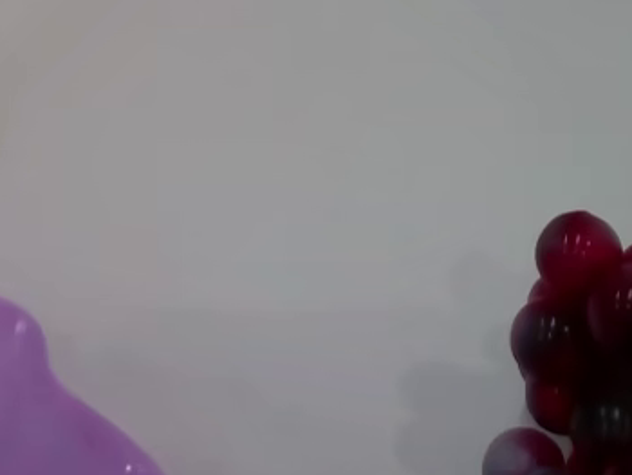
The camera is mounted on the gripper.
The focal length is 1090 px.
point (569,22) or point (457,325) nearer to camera point (457,325)
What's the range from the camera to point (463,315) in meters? 0.301
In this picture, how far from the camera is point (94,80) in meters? 0.408
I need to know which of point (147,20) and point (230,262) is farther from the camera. point (147,20)
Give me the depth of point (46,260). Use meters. 0.336
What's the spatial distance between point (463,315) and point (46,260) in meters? 0.127
